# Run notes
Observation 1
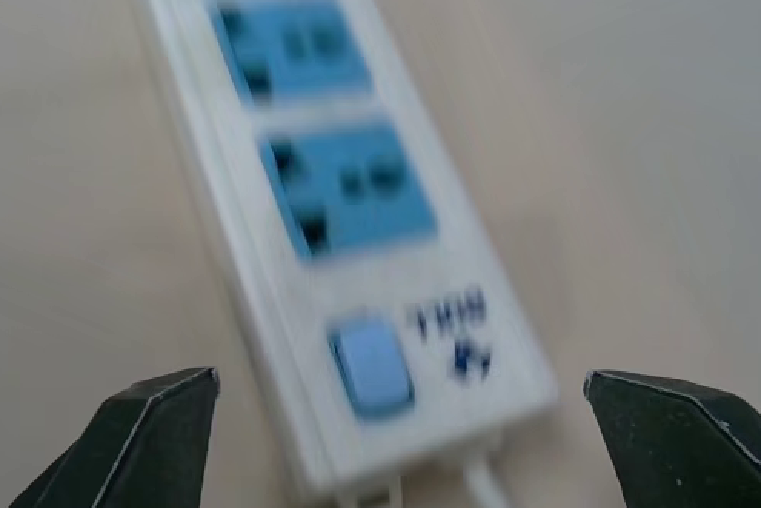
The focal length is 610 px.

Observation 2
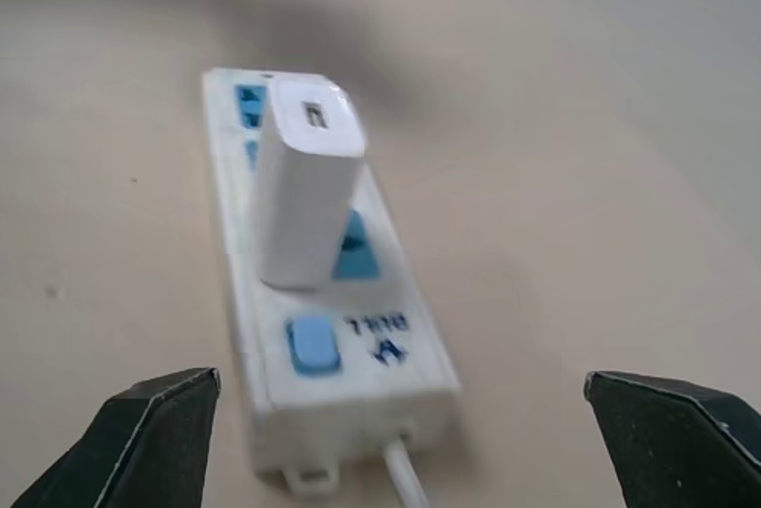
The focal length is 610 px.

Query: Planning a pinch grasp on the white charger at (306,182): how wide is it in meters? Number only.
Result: 0.028
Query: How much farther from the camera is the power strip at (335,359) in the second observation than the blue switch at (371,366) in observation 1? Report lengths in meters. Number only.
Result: 0.028
